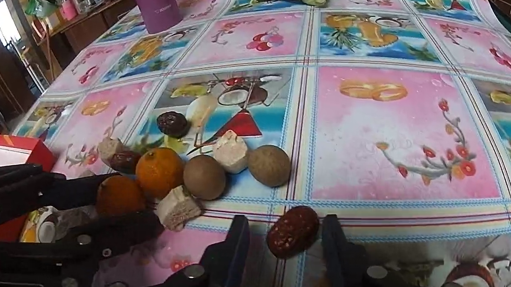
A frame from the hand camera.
[INFO] object width the red date located at <293, 232> (cm): 2.8
